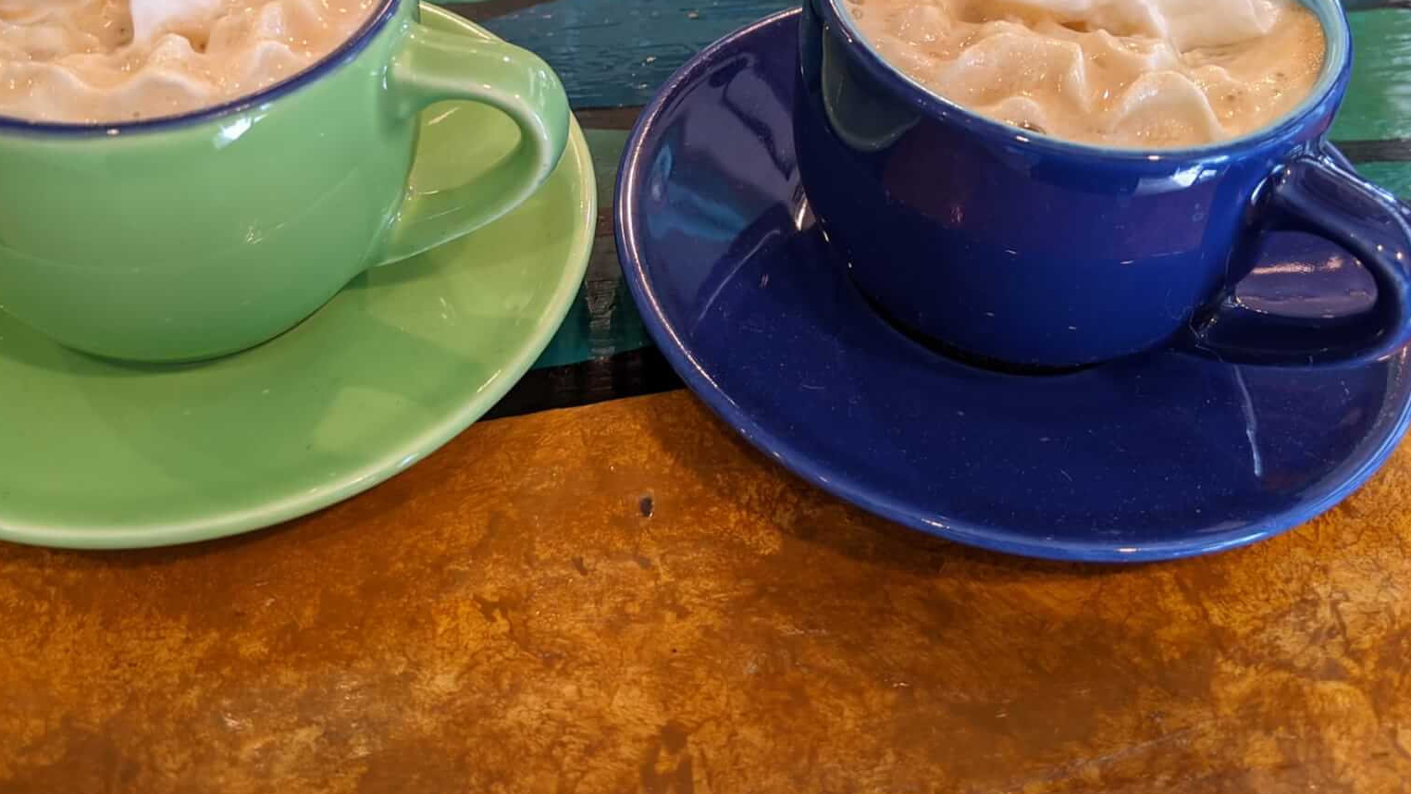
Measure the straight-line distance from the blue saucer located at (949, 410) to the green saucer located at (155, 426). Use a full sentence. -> Taking depth into account, the blue saucer located at (949, 410) and the green saucer located at (155, 426) are 14.8 cm apart.
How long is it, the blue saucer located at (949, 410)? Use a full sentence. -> Lengthwise, the blue saucer located at (949, 410) comes in at around 14.6 cm.
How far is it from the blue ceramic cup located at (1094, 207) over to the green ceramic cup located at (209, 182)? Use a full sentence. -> The green ceramic cup located at (209, 182) lies at a distance from the blue ceramic cup located at (1094, 207) of about 15.2 cm.
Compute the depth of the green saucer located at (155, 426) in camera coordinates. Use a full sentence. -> The green saucer located at (155, 426) appears at a camera distance of 36.2 cm.
